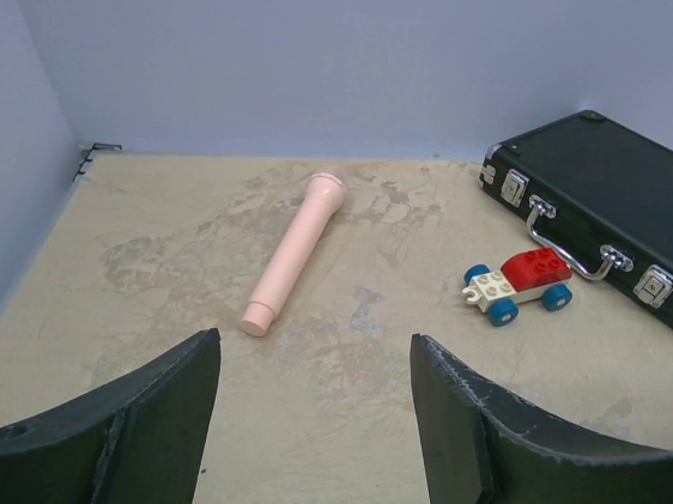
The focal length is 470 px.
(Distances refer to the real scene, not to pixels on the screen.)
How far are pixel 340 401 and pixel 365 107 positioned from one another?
404mm

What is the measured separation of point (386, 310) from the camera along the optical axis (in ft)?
1.507

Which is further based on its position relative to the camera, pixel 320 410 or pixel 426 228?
pixel 426 228

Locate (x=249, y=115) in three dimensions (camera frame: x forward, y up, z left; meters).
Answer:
(0.638, 0.184, 0.117)

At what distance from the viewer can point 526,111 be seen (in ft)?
2.105

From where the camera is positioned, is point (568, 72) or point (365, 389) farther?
point (568, 72)

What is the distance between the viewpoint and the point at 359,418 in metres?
0.378

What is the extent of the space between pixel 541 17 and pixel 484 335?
1.285 feet

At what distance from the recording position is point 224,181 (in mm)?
600

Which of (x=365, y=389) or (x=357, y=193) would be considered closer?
(x=365, y=389)

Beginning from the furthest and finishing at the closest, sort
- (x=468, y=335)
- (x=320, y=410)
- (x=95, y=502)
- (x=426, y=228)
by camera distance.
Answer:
(x=426, y=228), (x=468, y=335), (x=320, y=410), (x=95, y=502)

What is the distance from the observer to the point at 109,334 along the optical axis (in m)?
0.429

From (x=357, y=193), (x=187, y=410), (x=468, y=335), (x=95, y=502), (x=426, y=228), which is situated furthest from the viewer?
(x=357, y=193)

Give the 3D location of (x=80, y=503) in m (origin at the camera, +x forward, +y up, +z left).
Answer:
(0.066, -0.037, 0.037)

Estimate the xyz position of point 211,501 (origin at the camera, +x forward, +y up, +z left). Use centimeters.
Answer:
(32.9, -18.0, 9.0)

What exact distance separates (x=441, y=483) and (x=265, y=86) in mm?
583

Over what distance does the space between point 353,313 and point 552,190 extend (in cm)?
25.9

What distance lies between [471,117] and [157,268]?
17.78 inches

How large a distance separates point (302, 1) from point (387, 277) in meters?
0.331

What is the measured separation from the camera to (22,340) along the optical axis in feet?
1.384

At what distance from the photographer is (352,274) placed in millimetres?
492

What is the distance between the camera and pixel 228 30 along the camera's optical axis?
564 mm

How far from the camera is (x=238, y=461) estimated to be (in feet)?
1.149
